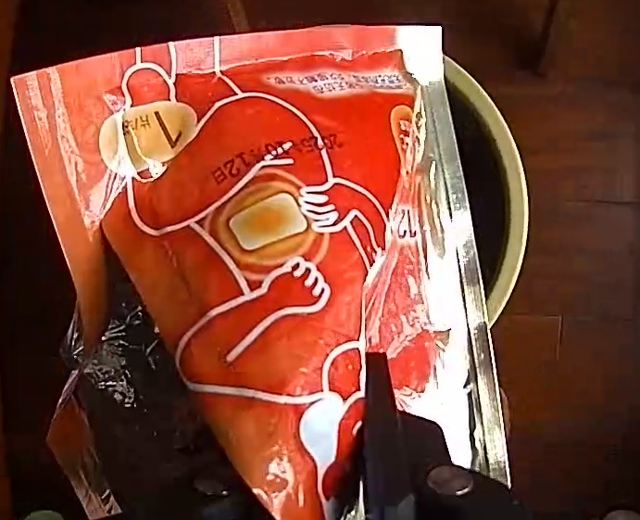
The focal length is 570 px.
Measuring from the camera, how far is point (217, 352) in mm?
88

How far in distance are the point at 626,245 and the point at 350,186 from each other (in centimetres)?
54.0

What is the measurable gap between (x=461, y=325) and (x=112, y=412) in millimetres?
84

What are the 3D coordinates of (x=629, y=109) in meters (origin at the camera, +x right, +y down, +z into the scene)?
(0.334, -0.157, 0.538)

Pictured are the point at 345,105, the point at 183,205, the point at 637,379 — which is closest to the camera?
the point at 183,205

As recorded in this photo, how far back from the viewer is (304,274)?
0.097m

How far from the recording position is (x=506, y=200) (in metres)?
0.338

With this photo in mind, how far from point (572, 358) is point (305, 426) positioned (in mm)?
558

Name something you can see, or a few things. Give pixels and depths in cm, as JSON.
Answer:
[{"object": "orange snack bag", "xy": [257, 226], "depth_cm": 10.0}]

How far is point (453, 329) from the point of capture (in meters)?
0.137

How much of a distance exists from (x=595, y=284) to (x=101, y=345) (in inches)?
22.03

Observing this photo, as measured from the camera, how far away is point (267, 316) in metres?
0.092

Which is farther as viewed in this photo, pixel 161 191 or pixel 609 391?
pixel 609 391

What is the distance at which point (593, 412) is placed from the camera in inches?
22.20

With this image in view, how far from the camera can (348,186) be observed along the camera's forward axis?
0.112 meters

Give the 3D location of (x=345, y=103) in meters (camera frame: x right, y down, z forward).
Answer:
(0.006, -0.035, 0.127)

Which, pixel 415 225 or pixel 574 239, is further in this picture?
pixel 574 239

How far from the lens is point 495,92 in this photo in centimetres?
56.8
